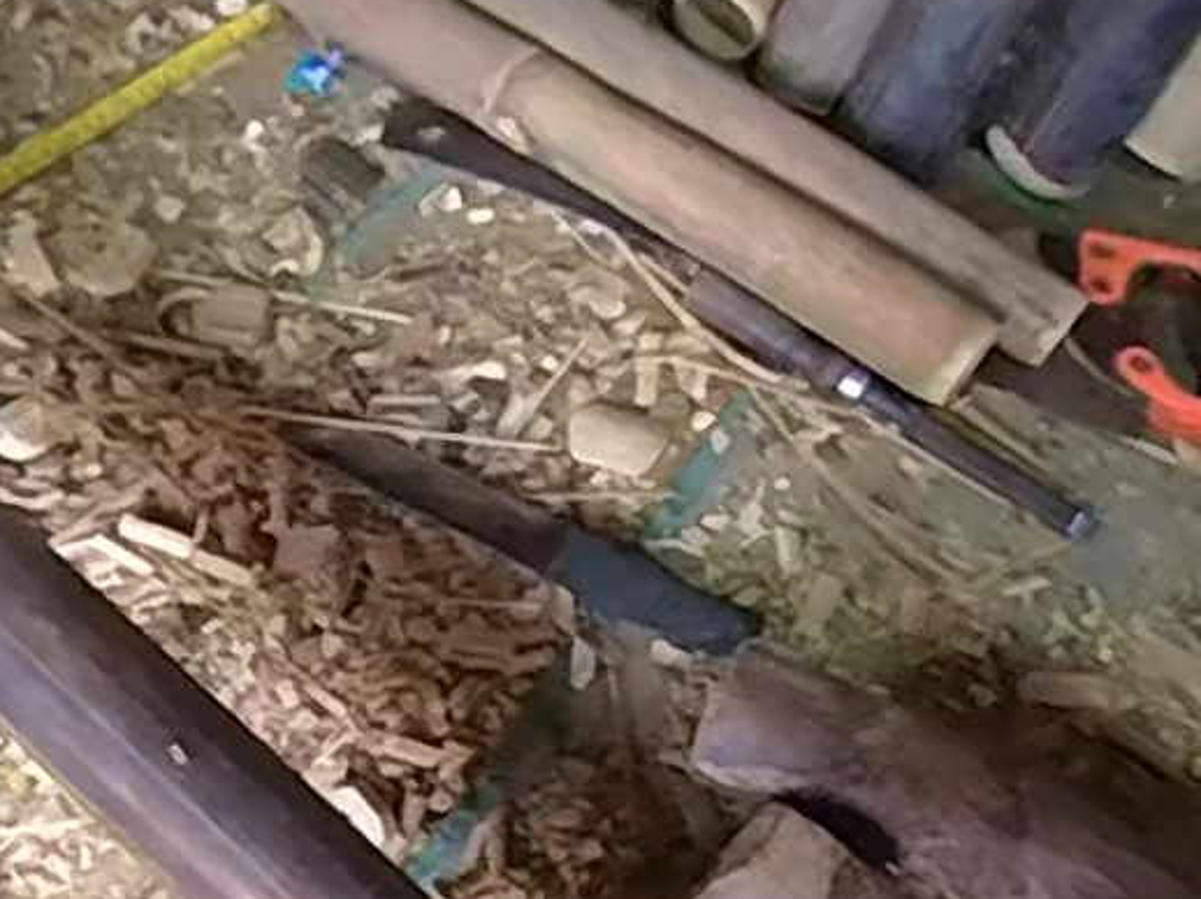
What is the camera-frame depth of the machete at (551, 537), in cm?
73.1
